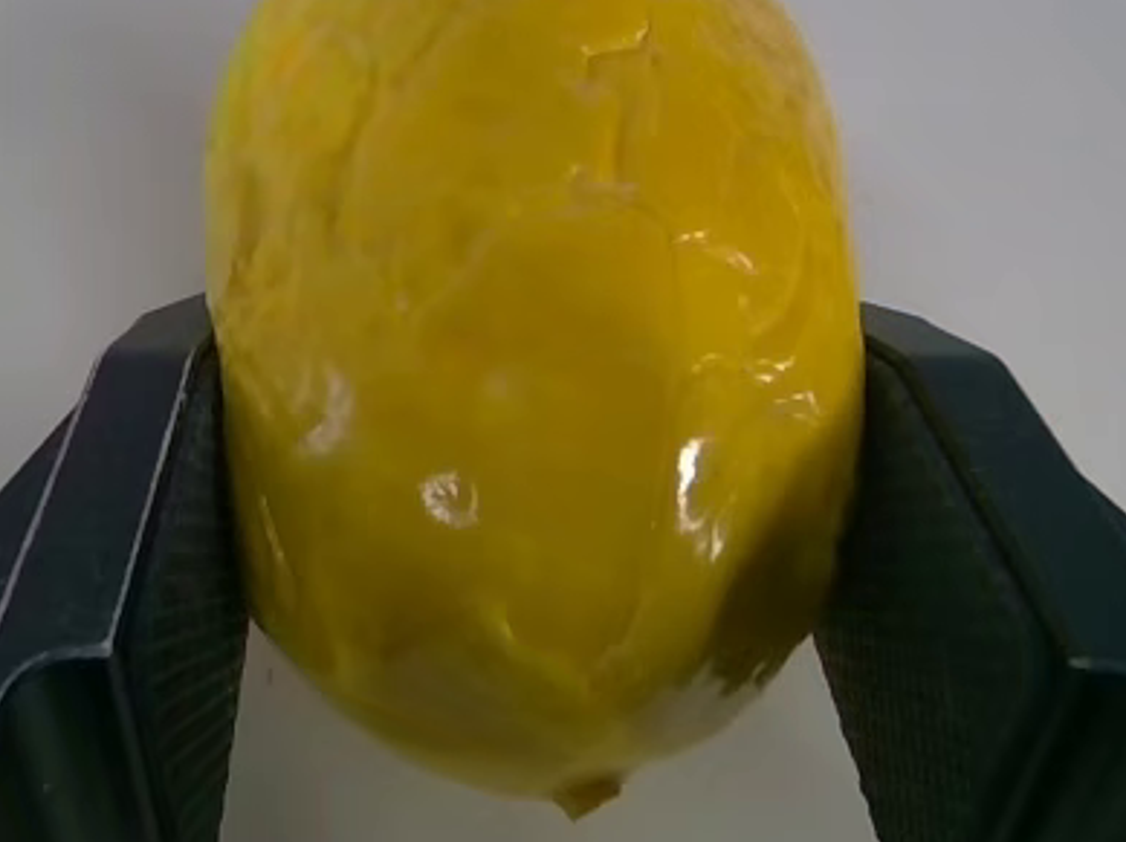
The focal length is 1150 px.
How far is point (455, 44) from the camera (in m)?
0.075
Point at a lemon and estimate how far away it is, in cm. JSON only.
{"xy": [534, 296], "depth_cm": 6.6}
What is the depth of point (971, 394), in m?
0.073
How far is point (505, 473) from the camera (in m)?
0.065
